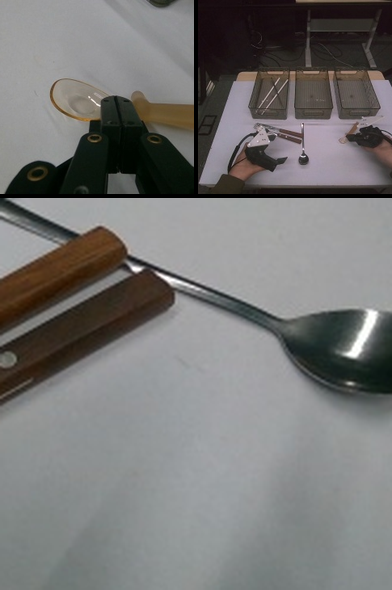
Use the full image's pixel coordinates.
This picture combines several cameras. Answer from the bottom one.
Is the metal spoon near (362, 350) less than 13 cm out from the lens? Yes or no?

no

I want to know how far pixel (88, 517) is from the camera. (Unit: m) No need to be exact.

0.13 m

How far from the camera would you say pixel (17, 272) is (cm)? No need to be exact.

17 cm

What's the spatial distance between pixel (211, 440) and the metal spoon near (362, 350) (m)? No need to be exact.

0.06 m

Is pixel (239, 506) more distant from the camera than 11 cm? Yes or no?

yes

